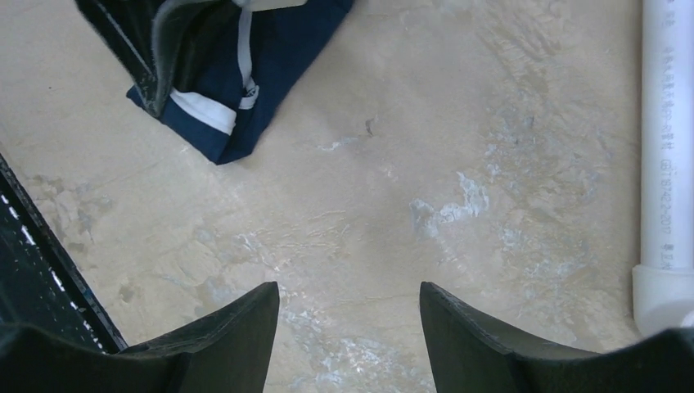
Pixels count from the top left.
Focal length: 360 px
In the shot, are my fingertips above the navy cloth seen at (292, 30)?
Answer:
no
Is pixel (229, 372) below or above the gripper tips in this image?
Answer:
below
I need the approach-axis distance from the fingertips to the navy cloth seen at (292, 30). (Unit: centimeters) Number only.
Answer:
19.6
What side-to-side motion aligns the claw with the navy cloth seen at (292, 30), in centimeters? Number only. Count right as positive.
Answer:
-4.0
